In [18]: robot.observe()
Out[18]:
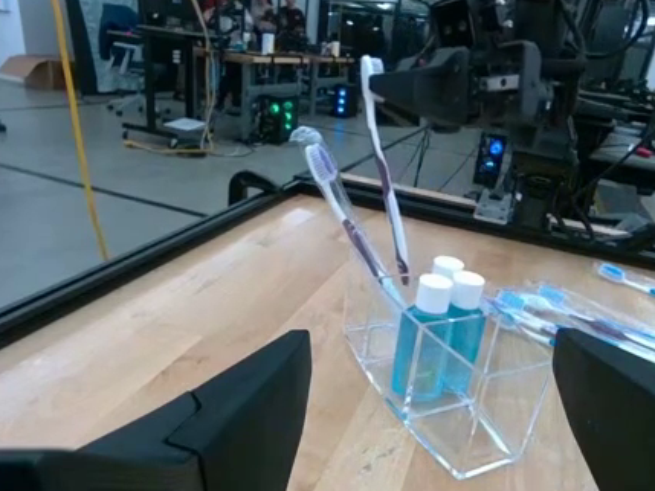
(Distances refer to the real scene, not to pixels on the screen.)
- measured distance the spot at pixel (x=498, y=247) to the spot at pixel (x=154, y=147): 3.54m.
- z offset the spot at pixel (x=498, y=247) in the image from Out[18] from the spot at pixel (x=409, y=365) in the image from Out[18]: 0.32m.
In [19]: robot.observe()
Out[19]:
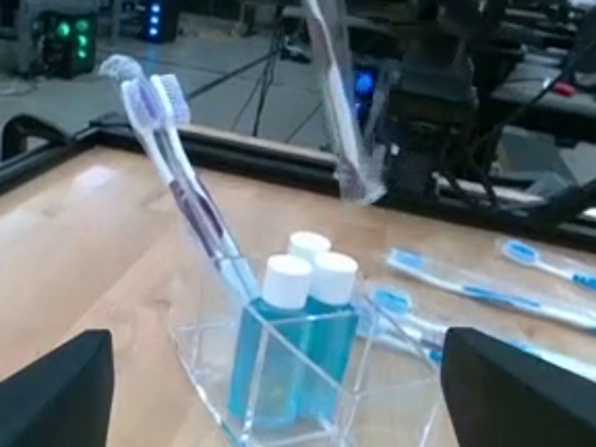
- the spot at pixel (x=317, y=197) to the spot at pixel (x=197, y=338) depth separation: 0.28m.
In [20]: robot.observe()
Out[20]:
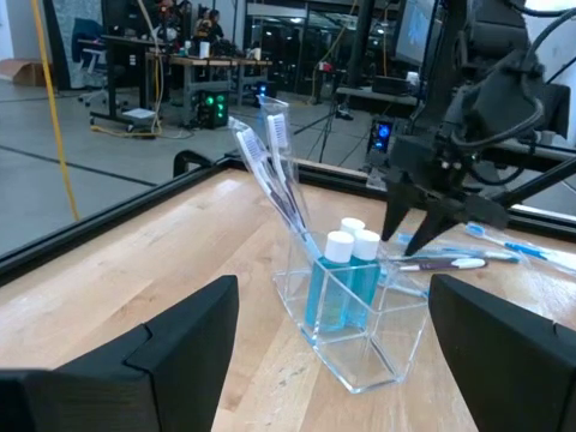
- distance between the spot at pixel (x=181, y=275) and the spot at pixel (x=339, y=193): 0.36m.
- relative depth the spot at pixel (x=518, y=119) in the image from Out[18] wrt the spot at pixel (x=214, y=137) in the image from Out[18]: -3.78m.
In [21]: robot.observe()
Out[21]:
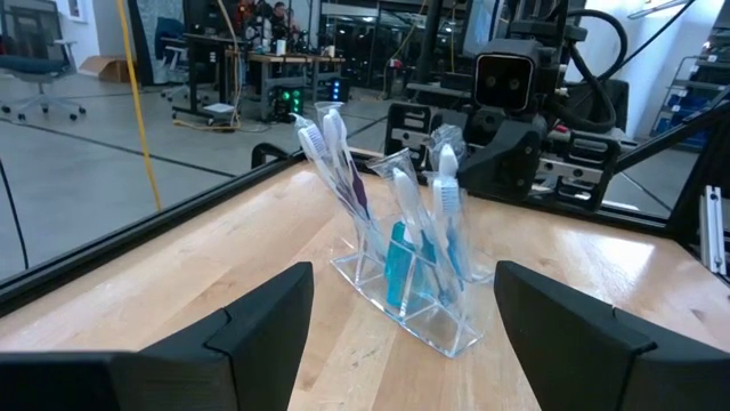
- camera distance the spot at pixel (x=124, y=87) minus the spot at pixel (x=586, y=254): 4.00m.
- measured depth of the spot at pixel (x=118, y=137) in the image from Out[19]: 0.73m.
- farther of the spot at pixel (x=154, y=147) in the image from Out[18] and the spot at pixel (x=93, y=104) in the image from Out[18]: The spot at pixel (x=93, y=104) in the image from Out[18].
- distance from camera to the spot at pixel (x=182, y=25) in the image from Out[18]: 3.60m.
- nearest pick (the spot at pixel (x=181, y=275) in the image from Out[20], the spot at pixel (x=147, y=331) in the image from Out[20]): The spot at pixel (x=147, y=331) in the image from Out[20].
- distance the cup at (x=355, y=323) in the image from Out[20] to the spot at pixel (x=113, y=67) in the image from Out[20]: 3.78m.
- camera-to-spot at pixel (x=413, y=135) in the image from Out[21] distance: 0.33m.
